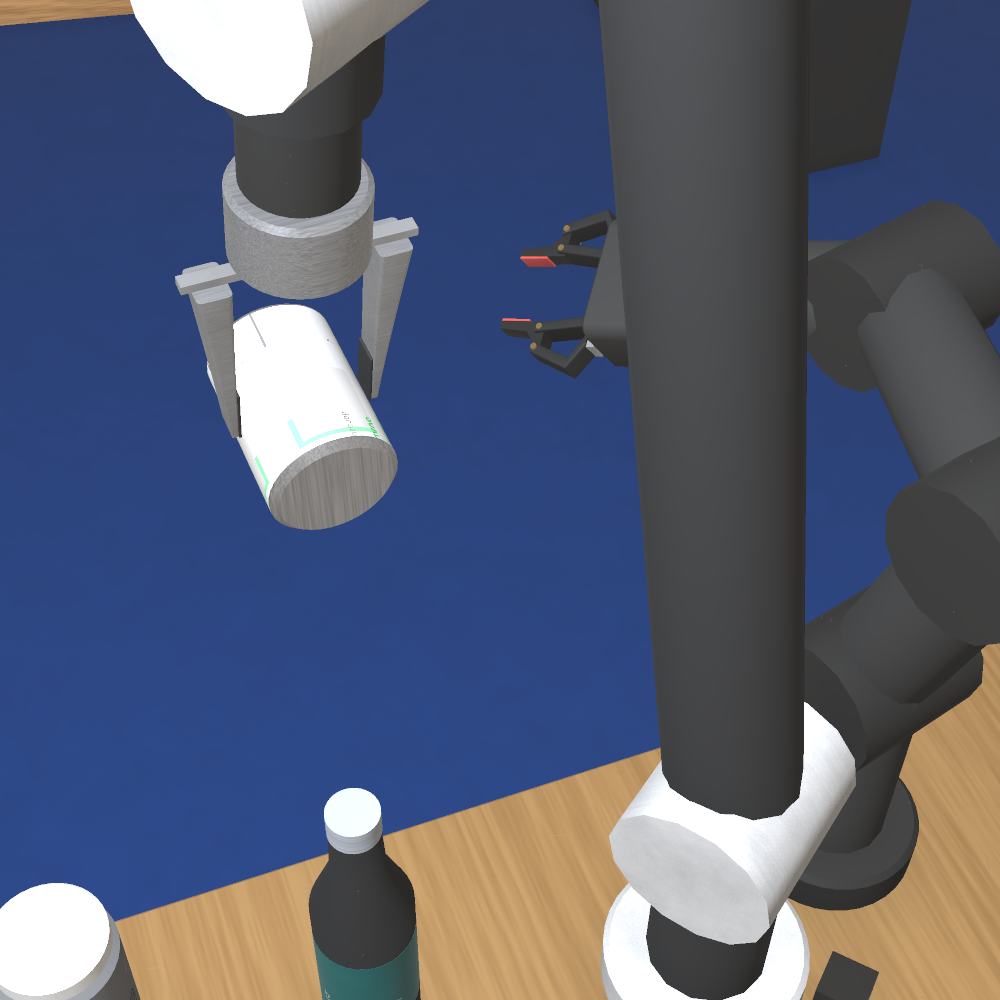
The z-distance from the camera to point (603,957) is 1.043 m.
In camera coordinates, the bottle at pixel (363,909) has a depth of 0.911 m.
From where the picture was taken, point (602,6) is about 0.601 m away.
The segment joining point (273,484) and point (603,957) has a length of 0.384 m.
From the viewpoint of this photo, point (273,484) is 0.878 m away.
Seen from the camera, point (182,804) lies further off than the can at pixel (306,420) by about 1.120 m.
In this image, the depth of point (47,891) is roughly 0.934 m.
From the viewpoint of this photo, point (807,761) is 0.902 m away.
